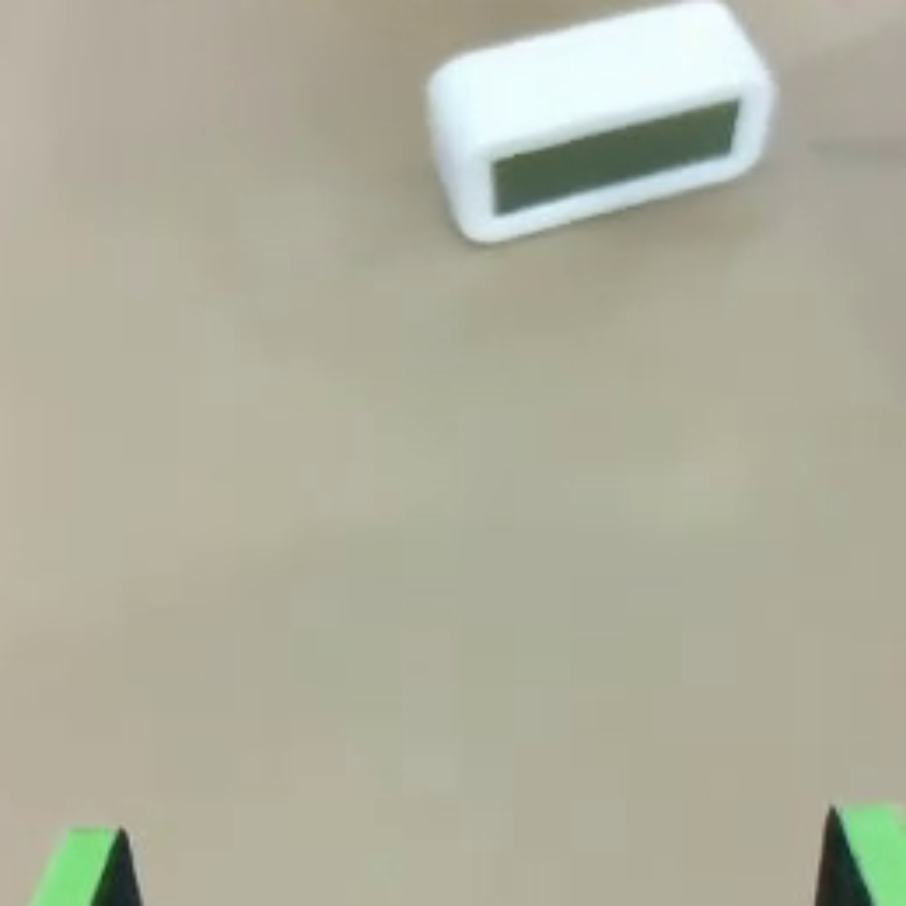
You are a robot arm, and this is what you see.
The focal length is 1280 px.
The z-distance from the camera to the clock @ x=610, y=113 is 18.9 inches.
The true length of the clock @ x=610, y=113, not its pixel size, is 5.5 inches.
